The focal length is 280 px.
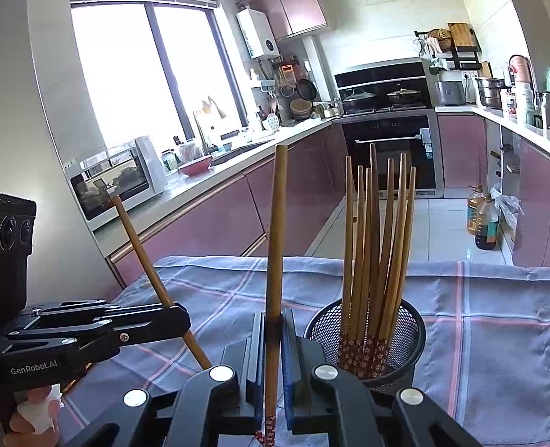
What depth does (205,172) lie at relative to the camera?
1.20 meters

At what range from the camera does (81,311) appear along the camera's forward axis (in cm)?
14.1

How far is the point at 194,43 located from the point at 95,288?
211.2cm

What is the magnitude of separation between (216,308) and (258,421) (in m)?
0.36

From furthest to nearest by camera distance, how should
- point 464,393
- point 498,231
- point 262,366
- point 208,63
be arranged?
point 208,63, point 498,231, point 464,393, point 262,366

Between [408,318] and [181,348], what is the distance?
0.29m

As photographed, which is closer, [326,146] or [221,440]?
[221,440]

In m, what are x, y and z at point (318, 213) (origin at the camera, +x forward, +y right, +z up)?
(1.945, 0.307, 0.072)

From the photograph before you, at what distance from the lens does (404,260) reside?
186 mm

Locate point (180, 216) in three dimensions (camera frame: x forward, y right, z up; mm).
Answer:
(896, -317, 28)

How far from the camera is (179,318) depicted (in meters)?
0.14

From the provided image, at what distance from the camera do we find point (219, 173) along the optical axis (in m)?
1.07

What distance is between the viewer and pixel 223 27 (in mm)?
2003

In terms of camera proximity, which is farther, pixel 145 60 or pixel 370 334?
pixel 145 60

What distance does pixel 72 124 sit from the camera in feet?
3.25

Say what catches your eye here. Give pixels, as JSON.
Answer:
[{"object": "black mesh holder", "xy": [394, 337]}, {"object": "grey-blue checked cloth", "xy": [515, 324]}]

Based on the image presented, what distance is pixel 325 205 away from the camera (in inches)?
82.24

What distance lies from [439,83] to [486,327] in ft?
7.58
